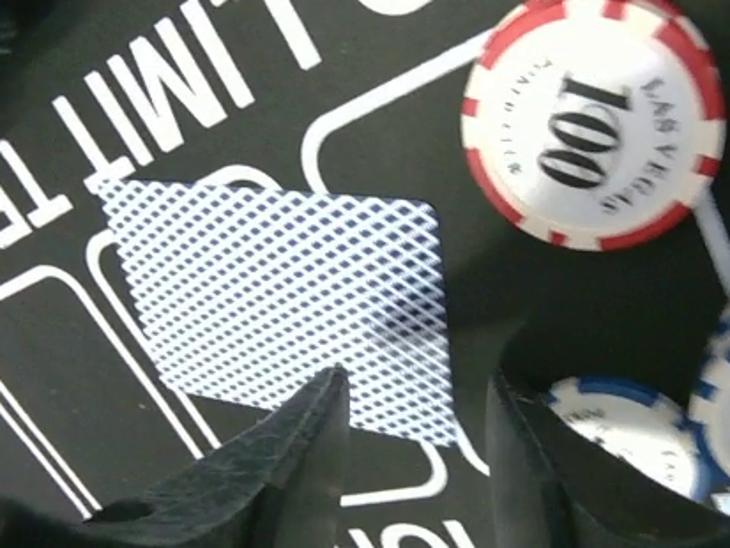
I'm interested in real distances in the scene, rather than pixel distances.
Q: Report the point-to-point distance between the spot at (36, 163) and the spot at (163, 511).
A: 0.132 metres
Q: What's the as-the-crow-flies distance from the spot at (723, 159) to the spot at (566, 124)?
A: 0.026 metres
Q: Which of these is closer to the viewer: the spot at (566, 124) or the spot at (437, 370)?
A: the spot at (566, 124)
